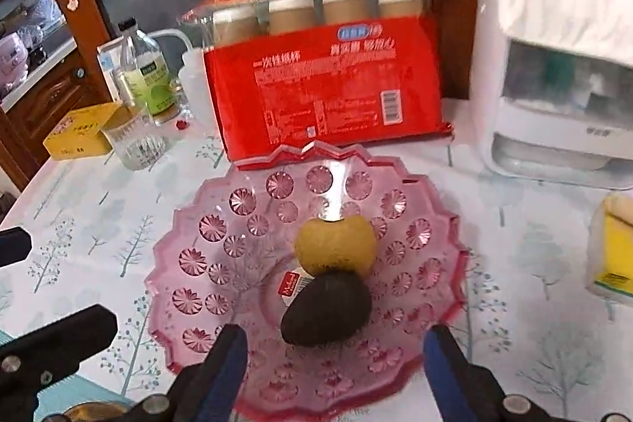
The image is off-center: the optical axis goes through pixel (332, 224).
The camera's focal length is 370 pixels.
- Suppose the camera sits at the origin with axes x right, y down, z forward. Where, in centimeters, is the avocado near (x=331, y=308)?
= (-0.2, 5.8, 28.6)
